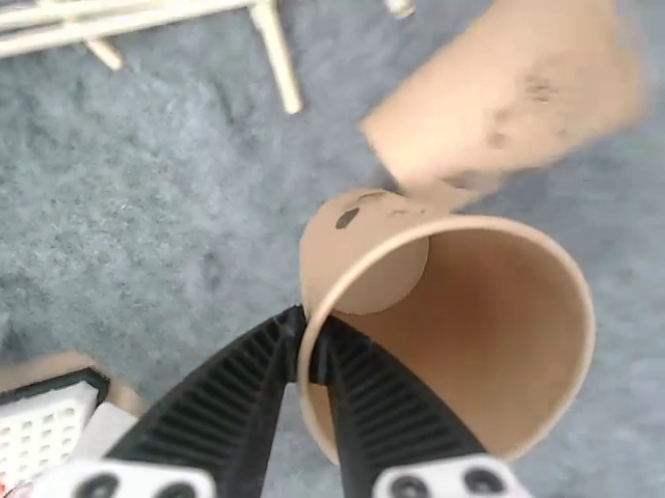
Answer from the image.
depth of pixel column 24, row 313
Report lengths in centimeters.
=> about 23.2 centimeters
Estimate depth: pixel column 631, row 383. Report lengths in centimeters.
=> about 30.5 centimeters
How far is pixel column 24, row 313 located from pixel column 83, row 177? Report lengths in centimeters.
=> about 7.5 centimeters
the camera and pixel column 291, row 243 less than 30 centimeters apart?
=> yes
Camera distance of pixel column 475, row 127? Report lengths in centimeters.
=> about 18.1 centimeters
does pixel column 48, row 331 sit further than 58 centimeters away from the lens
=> no
